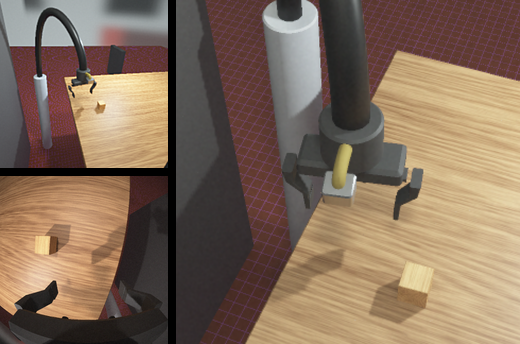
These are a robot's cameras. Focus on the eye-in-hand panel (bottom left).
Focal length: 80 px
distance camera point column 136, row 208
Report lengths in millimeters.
782 mm, roughly.
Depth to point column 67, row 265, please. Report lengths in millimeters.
Estimated at 184 mm.
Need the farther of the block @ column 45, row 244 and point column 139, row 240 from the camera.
Point column 139, row 240 is the farther one.
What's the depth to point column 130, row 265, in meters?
Roughly 0.705 m from the viewpoint.
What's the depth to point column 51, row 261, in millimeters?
Depth: 184 mm.
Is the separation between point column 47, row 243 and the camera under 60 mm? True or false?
False
